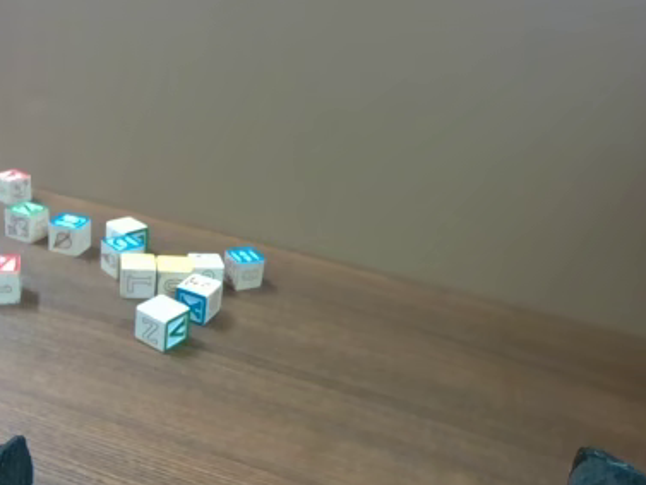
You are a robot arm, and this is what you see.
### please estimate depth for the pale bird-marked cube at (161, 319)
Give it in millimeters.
420

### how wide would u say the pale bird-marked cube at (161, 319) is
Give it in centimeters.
4.0

